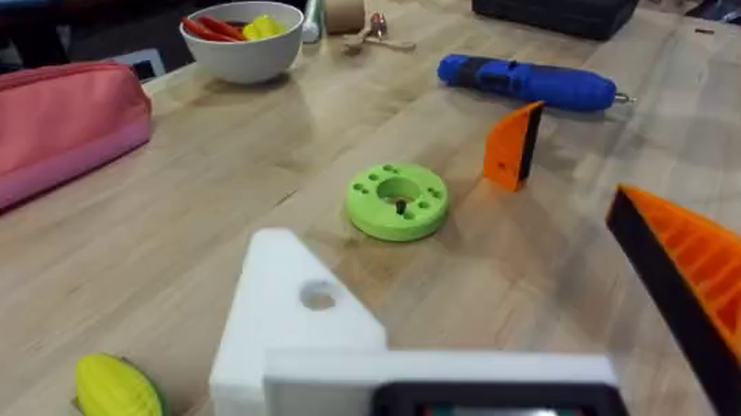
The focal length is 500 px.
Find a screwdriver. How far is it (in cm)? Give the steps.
Location: (574, 89)
Edge pixels: (439, 71), (632, 97)
Size in the image = sqrt((632 - 439)^2 + (97 - 71)^2) = 195 px
Physical size: about 22.5 cm
Depth = focal length * physical size / size in the image = 500 * 22.5 / 195 = 57.7 cm
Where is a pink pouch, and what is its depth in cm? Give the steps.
Location: (43, 122)
Edge pixels: (13, 74), (56, 185)
Size in the image = sqrt((56 - 13)^2 + (185 - 74)^2) = 119 px
Physical size: about 11.0 cm
Depth = focal length * physical size / size in the image = 500 * 11.0 / 119 = 46.2 cm
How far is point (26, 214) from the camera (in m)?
0.45
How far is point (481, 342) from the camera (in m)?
0.33
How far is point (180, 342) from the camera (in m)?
0.34
